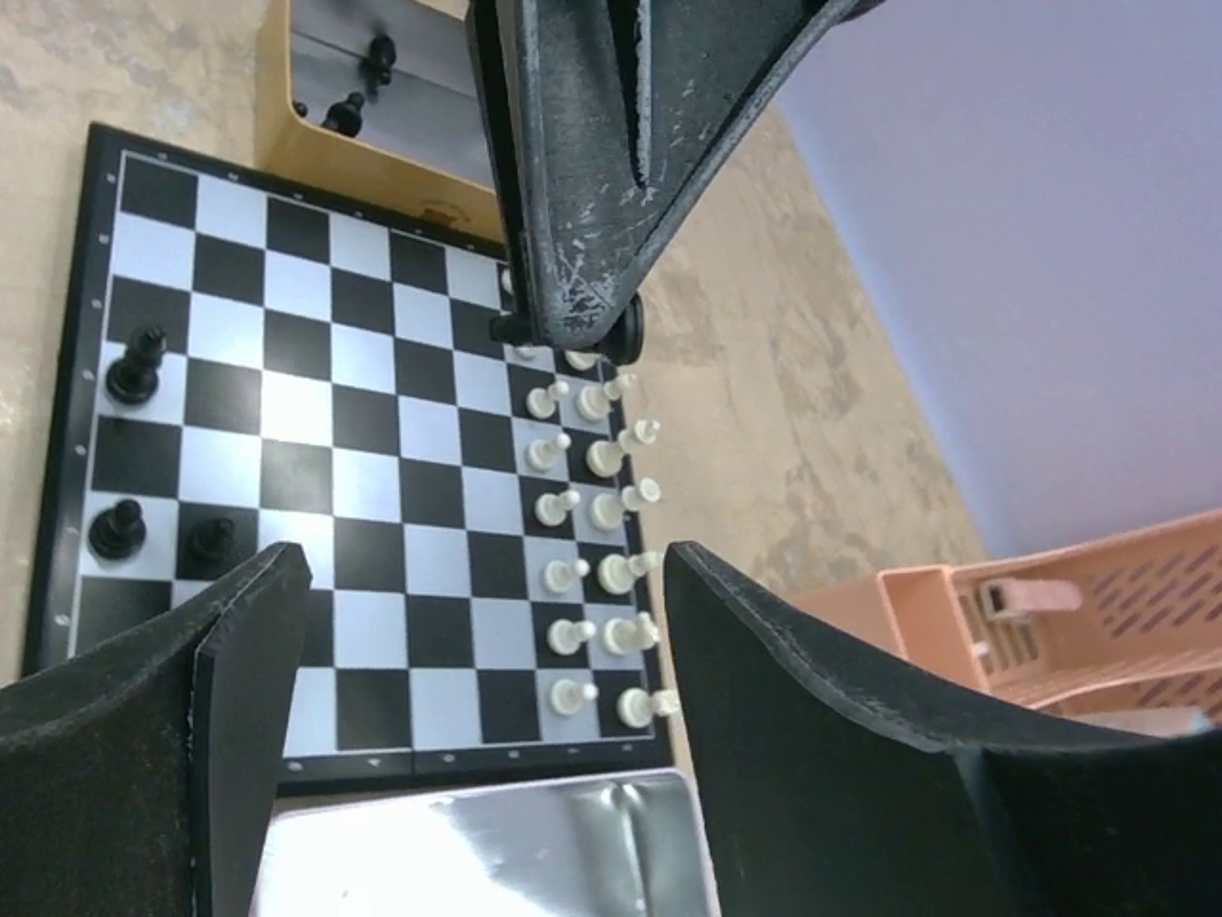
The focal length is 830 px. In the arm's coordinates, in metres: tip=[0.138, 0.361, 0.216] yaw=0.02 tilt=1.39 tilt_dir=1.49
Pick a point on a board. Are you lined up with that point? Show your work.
Board: at (333, 428)
Where the gripper would land, going straight down: (208, 726)
Error right in the image ≈ 0.031 m
Error up in the image ≈ 0.127 m
Image right, in the arm's axes = (cos(yaw), sin(yaw)) = (cos(0.02), sin(0.02)) = (1.000, 0.020)
Image up, in the arm's axes = (-sin(yaw), cos(yaw)) = (-0.020, 1.000)
Move = error right × image right + error up × image up = 0.031 × (1.000, 0.020) + 0.127 × (-0.020, 1.000) = (0.028, 0.128) m
Goal = tip + move = (0.138, 0.361) + (0.028, 0.128) = (0.166, 0.489) m
Distance to move = √(0.028² + 0.128²) = 0.131 m
Lined up (within 0.02 m)? 0.131 ≥ 0.02, so no
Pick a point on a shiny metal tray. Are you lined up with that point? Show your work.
Shiny metal tray: at (581, 845)
Where the gripper would land, going straight down: (208, 726)
Error right in the image ≈ 0.171 m
Error up in the image ≈ -0.036 m
Image right, in the arm's axes = (cos(yaw), sin(yaw)) = (cos(0.02), sin(0.02)) = (1.000, 0.020)
Image up, in the arm's axes = (-sin(yaw), cos(yaw)) = (-0.020, 1.000)
Move = error right × image right + error up × image up = 0.171 × (1.000, 0.020) + (-0.036) × (-0.020, 1.000) = (0.172, -0.033) m
Goal = tip + move = (0.138, 0.361) + (0.172, -0.033) = (0.310, 0.328) m
Distance to move = √(0.172² + (-0.033)²) = 0.175 m
Lined up (within 0.02 m)? 0.175 ≥ 0.02, so no
